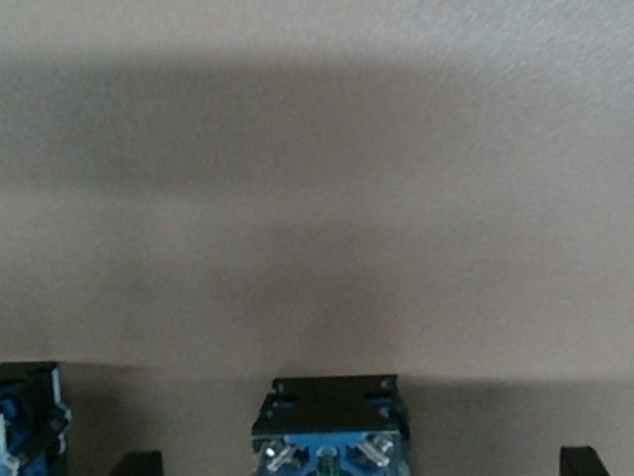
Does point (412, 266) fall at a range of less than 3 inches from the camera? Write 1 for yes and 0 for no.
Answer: 0
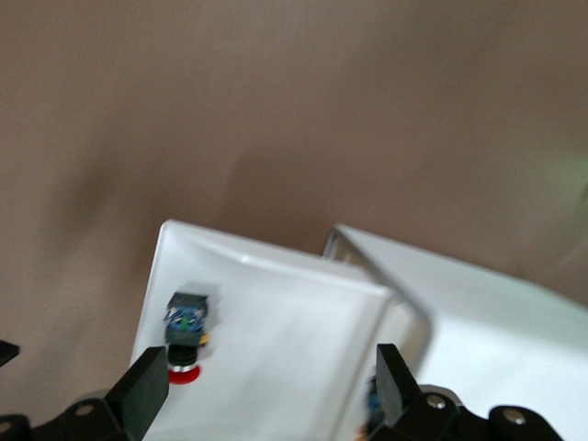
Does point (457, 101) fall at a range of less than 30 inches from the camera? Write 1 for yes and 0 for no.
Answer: 1
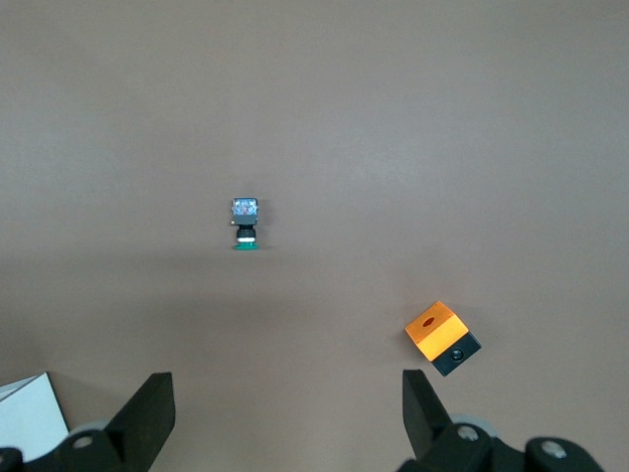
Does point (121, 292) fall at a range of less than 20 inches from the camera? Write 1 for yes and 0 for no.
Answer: 0
